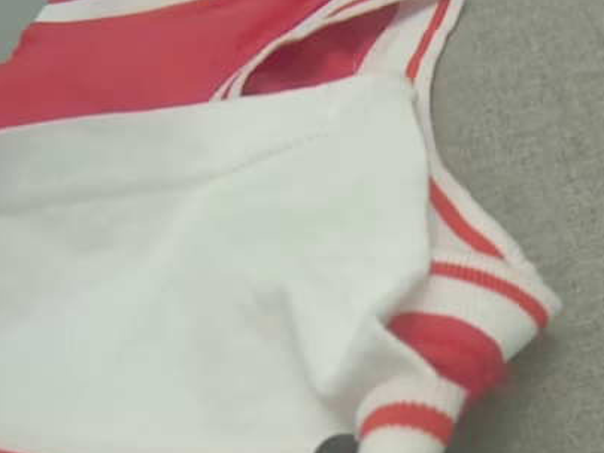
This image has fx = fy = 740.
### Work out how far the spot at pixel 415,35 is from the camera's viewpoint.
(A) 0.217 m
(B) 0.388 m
(A) 0.217 m

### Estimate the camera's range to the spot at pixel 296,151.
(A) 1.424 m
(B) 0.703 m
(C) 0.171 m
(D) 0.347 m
(C) 0.171 m

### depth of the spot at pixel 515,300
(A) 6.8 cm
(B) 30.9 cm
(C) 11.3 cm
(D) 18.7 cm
(C) 11.3 cm

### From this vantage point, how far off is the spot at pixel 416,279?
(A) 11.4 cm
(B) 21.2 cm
(A) 11.4 cm

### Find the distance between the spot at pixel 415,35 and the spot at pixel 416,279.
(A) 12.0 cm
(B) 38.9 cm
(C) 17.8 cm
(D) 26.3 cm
(A) 12.0 cm

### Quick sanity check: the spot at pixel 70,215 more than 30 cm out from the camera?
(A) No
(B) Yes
(A) No

